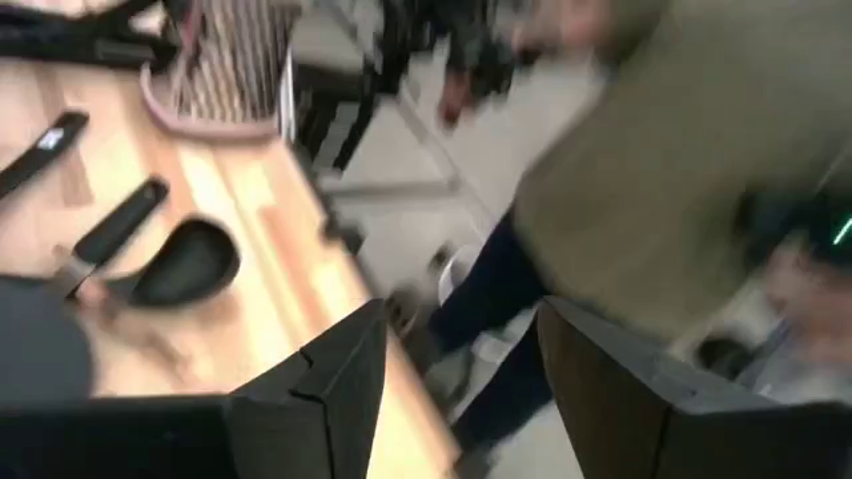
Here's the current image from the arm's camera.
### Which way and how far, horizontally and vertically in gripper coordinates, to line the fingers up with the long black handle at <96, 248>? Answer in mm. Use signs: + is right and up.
-298, -74

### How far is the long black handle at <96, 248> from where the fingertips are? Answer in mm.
394

